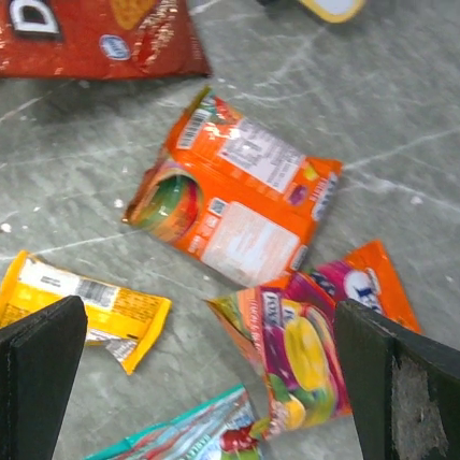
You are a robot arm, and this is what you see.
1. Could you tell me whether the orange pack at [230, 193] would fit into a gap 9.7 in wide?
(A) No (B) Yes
B
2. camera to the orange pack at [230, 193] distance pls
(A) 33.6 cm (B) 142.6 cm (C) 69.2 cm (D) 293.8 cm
A
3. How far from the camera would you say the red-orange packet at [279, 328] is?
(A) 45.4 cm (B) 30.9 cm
B
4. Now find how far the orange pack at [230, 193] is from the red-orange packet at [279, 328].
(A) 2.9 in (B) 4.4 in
B
